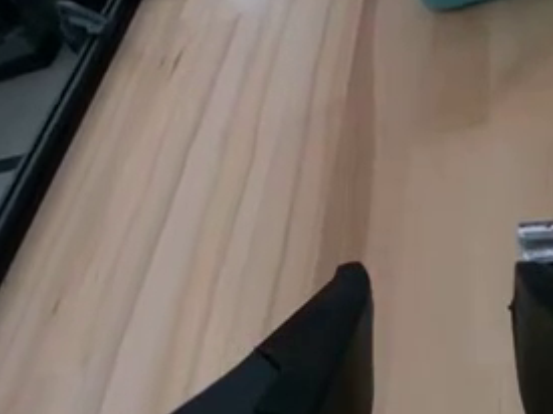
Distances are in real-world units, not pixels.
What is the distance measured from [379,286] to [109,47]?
1.292ft

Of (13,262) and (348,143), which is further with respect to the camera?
(13,262)

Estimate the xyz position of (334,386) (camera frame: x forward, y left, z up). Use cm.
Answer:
(6.9, -0.6, -1.9)

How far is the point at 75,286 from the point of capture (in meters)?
0.435

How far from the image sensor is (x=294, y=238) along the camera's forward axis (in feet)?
1.186

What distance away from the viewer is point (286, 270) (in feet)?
1.150

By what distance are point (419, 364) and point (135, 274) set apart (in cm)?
19.8

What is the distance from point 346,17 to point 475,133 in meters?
0.165

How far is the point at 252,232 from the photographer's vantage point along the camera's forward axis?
1.250 ft

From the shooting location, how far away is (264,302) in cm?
34.6

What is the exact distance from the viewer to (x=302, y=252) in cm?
35.2

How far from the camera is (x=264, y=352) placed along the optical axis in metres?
0.076

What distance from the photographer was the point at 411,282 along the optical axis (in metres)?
0.306

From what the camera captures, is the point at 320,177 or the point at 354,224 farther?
the point at 320,177

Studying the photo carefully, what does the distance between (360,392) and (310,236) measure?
26.9 cm

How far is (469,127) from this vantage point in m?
0.341

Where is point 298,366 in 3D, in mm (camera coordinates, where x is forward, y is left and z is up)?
(71, -3, -17)

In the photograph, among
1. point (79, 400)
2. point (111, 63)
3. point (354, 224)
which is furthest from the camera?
point (111, 63)

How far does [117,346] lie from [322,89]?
0.653 feet

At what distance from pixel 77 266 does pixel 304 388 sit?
0.403 m

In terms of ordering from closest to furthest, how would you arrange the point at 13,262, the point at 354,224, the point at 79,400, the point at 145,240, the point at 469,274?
the point at 469,274 < the point at 354,224 < the point at 79,400 < the point at 145,240 < the point at 13,262

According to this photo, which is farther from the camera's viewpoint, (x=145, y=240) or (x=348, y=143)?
(x=145, y=240)

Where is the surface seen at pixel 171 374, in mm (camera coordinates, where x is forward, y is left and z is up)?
(351, 52, -87)
